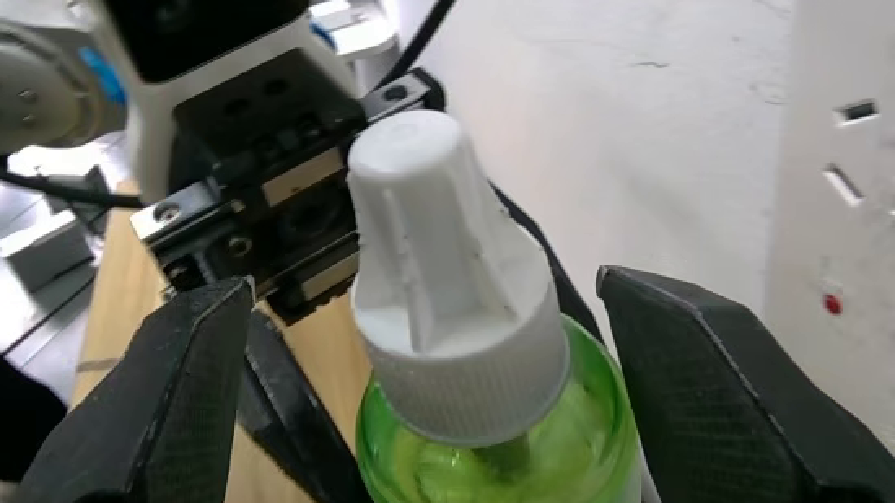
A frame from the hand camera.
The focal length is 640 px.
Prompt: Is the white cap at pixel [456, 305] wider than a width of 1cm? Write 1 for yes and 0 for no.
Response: 1

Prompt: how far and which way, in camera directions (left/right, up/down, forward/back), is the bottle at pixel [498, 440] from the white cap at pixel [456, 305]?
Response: 0.7cm to the right, 2.0cm down, 0.6cm forward

